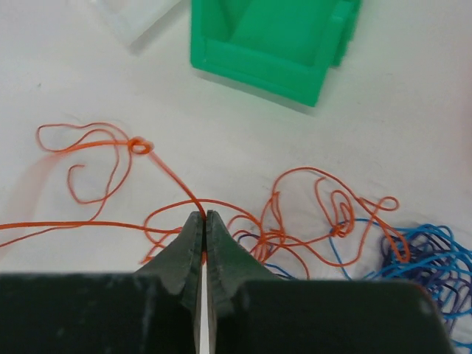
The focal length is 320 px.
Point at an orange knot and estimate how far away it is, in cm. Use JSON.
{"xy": [139, 147], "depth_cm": 32.1}
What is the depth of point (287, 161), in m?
0.28
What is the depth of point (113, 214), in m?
0.31
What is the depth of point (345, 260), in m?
0.25
